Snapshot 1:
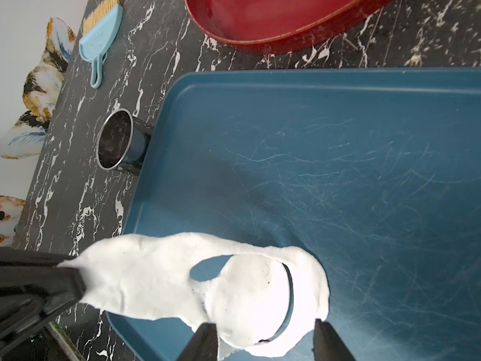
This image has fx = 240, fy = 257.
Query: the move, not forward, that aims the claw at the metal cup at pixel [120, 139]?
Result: Left 17.8 cm / up 1.6 cm
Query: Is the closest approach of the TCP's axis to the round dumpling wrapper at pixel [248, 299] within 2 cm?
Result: Nope
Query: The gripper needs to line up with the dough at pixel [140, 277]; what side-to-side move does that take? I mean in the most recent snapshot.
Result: Left 7.4 cm
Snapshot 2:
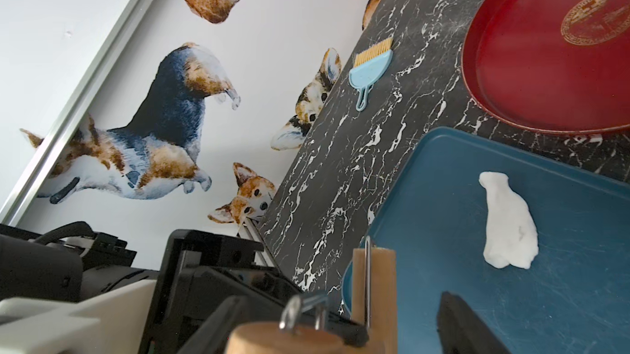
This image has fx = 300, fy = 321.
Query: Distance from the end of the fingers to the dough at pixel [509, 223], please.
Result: About 26.9 cm
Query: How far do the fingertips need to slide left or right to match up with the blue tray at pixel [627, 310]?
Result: Right 21.4 cm
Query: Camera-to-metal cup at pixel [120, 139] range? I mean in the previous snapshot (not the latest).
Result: About 29.2 cm
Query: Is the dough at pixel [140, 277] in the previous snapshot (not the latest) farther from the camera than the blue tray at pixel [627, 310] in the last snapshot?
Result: Nope
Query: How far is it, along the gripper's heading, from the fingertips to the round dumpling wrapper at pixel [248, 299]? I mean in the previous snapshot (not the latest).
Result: About 6.4 cm
